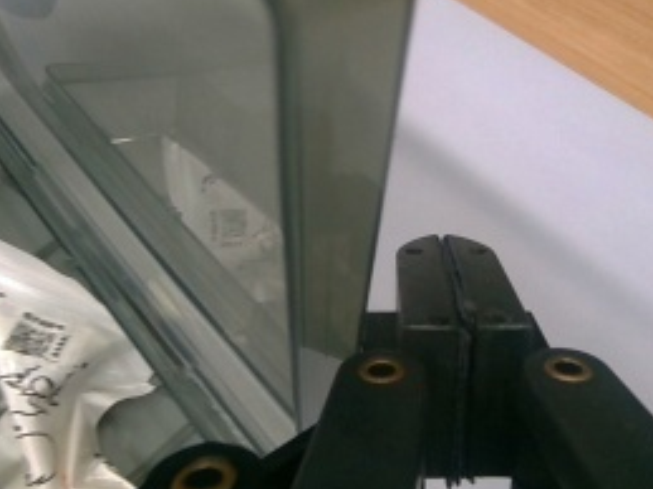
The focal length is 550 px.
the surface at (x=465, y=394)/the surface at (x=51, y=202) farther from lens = the surface at (x=51, y=202)
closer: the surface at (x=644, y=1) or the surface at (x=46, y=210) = the surface at (x=46, y=210)
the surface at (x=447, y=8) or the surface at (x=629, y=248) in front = the surface at (x=629, y=248)
